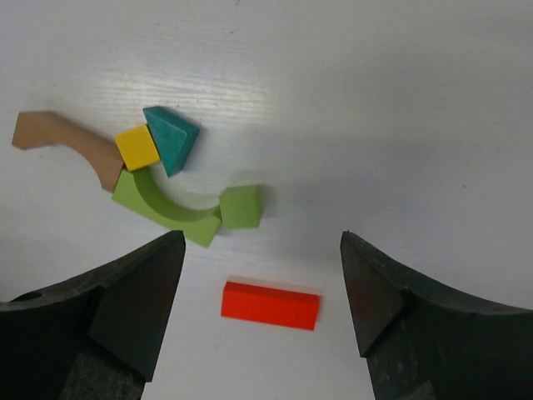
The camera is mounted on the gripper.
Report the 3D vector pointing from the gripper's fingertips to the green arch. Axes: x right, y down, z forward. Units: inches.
-3.4, -0.9, 2.8

